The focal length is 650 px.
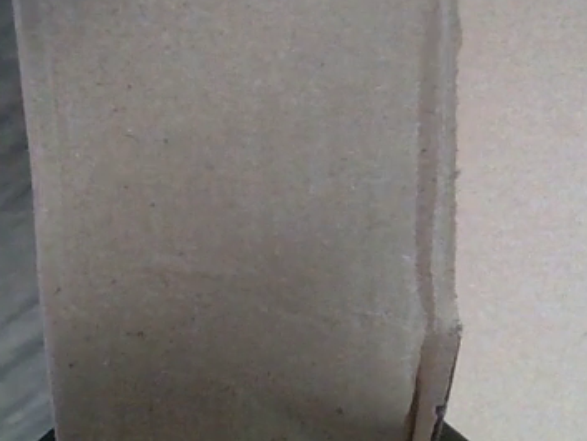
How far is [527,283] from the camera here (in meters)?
0.18

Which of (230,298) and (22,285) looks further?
(22,285)

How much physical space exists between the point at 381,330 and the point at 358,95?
2.7 centimetres

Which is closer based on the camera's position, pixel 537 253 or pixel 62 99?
pixel 62 99

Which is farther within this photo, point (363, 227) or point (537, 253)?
point (537, 253)

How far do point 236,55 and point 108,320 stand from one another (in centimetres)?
3.2

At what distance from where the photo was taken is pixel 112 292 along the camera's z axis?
7.0cm

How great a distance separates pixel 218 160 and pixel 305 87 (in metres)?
0.01

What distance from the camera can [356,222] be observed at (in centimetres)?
7.3

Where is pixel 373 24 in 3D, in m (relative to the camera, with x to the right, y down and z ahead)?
(0.008, -0.021, 0.069)

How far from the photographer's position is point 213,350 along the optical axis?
73mm

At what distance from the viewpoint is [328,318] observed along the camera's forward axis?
75 millimetres

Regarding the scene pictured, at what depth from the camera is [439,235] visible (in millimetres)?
76

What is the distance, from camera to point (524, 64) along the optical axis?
17.3 centimetres

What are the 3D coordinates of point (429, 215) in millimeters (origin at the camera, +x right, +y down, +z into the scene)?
(15, -1, 75)

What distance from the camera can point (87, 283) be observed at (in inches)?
2.72

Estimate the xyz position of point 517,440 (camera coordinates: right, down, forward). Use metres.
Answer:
(0.064, 0.062, 0.189)

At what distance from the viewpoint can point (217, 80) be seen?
0.07 metres
